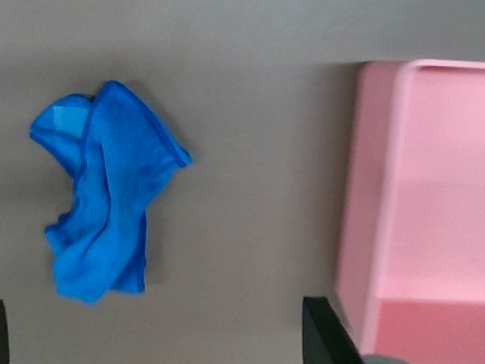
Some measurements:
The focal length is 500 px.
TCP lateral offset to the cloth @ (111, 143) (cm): left: 4.8
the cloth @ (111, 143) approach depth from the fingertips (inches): 9.4
